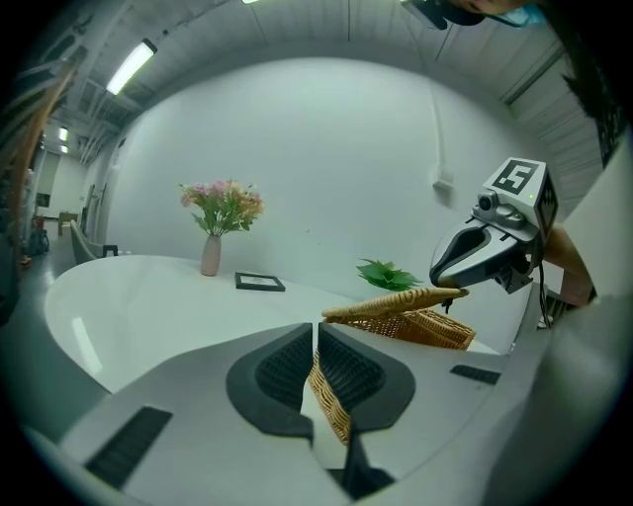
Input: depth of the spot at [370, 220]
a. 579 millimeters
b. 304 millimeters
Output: a.
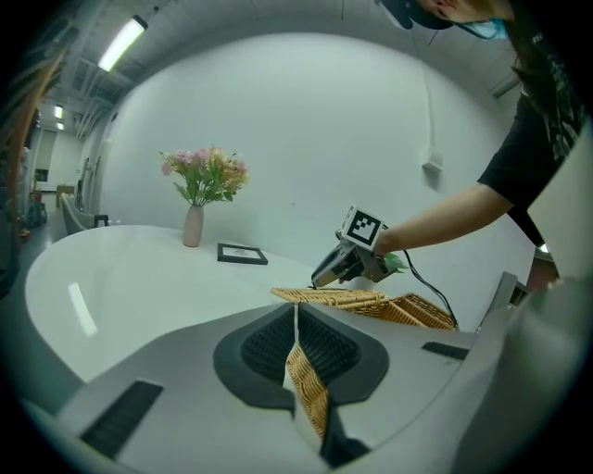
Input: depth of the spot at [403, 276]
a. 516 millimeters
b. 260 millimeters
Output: a.
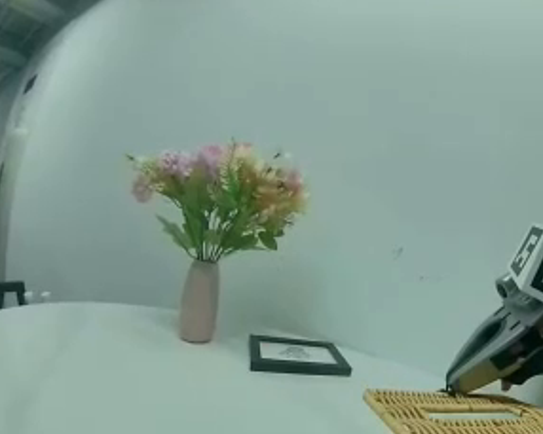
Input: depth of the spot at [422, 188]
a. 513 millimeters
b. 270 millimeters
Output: a.
